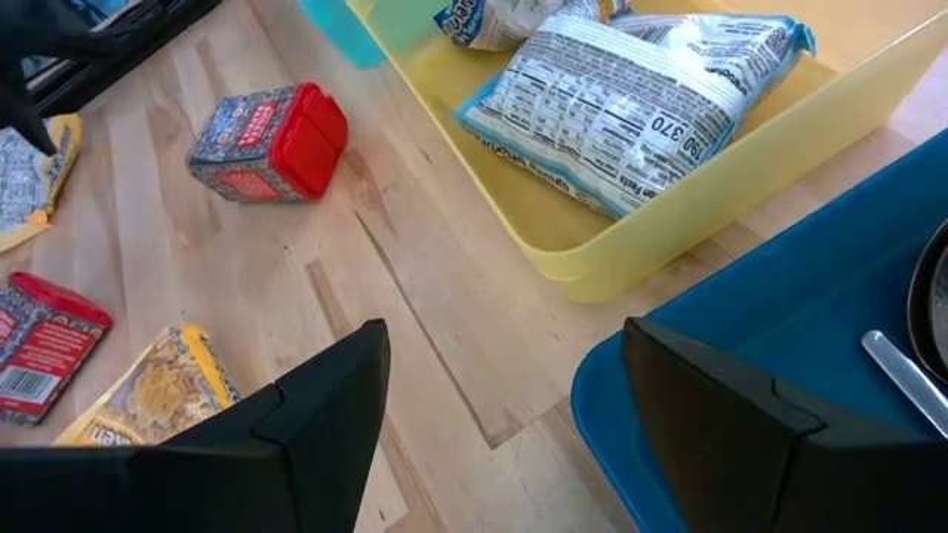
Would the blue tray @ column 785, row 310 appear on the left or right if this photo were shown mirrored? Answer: left
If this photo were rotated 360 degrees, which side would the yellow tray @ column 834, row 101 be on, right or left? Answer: right
